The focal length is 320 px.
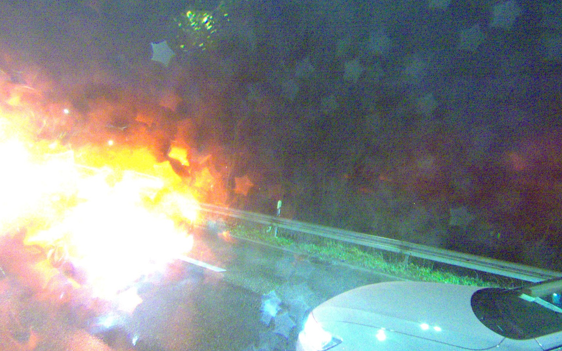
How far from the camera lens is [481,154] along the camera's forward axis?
2304 cm

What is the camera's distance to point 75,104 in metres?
38.8

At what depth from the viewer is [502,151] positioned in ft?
43.0

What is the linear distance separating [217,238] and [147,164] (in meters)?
16.4

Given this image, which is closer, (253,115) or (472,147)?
(253,115)

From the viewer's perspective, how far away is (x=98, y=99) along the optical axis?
1333 inches

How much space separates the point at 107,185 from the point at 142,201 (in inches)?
19.3

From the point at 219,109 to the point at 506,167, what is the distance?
13.3 metres

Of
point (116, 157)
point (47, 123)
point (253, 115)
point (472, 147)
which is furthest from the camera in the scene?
point (47, 123)

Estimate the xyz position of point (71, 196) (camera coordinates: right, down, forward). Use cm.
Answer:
(-300, 29, 474)

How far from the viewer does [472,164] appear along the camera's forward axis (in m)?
23.4

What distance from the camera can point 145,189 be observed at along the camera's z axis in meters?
5.00

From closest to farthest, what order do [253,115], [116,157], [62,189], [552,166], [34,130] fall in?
[62,189]
[552,166]
[253,115]
[116,157]
[34,130]

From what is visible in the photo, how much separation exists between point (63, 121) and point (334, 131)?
3194 cm

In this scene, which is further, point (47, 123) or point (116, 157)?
point (47, 123)

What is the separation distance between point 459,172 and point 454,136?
13829mm

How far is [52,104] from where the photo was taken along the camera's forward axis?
33.7 m

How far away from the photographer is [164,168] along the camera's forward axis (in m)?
18.7

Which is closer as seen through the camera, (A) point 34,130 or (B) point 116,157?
(B) point 116,157

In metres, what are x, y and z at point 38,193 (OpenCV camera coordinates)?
(-3.78, 0.28, 5.19)

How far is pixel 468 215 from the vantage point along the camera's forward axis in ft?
84.1

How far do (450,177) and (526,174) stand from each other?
10199mm

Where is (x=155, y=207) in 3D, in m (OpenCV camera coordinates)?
(-1.80, 0.45, 4.67)
